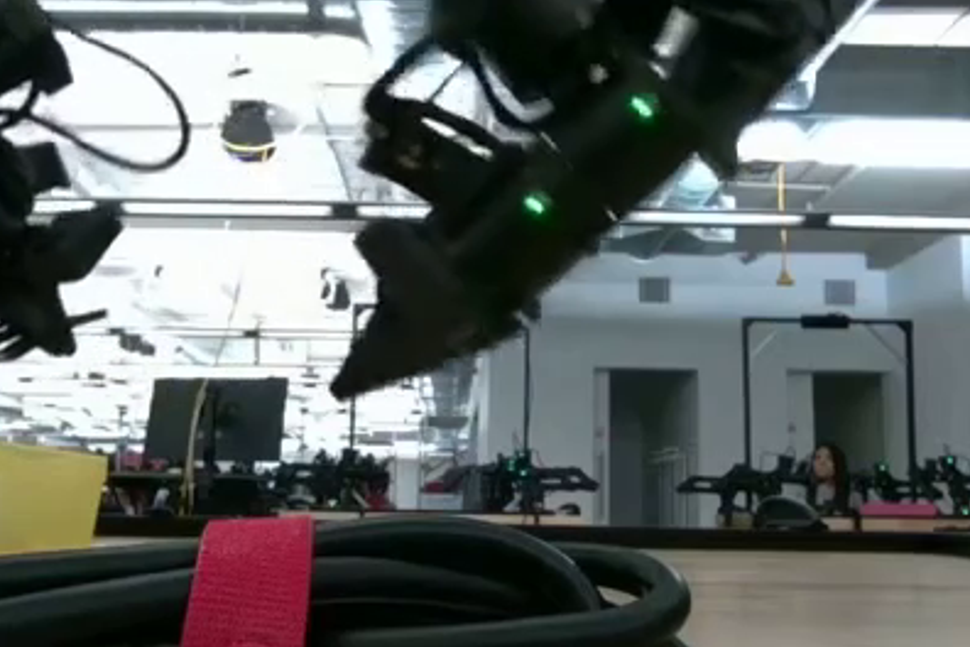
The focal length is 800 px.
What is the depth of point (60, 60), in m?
0.46
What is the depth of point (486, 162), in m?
0.35
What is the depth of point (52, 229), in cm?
45.5
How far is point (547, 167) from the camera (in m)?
0.34
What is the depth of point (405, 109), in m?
0.34
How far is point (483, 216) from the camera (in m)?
0.35
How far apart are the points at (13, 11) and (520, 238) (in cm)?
31.1
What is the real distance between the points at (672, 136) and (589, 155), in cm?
3.5
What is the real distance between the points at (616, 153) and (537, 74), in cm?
5.5
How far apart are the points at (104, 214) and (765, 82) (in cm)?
35.8
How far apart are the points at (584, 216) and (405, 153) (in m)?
0.08
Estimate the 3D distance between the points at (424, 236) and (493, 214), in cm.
6.4
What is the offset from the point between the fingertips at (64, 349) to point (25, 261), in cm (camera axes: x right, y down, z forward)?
2.8, -3.9, -10.6
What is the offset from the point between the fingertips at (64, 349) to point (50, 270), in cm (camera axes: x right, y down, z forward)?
4.3, -3.3, -10.9
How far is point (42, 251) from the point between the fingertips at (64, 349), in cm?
12.6
